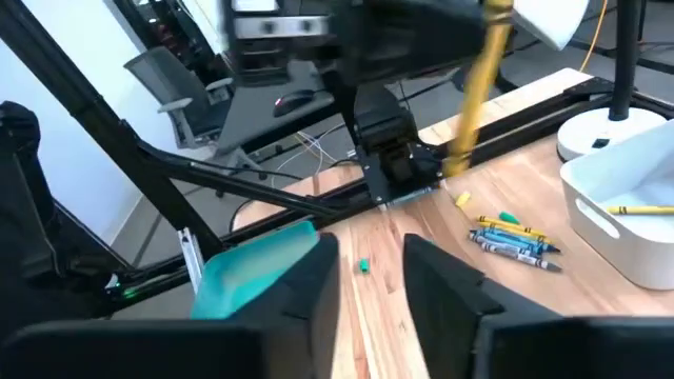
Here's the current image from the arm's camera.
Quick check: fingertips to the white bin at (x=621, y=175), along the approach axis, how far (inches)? 11.3 in
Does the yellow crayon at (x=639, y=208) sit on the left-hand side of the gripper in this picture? no
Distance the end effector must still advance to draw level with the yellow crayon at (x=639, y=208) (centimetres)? 25.9 cm
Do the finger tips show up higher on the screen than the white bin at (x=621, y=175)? no
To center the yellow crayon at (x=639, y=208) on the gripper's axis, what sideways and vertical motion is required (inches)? 12.9 in right and 4.0 in down
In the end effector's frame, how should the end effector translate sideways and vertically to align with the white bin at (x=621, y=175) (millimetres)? 321 mm right and 70 mm down
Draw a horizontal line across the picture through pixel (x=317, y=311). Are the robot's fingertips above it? yes
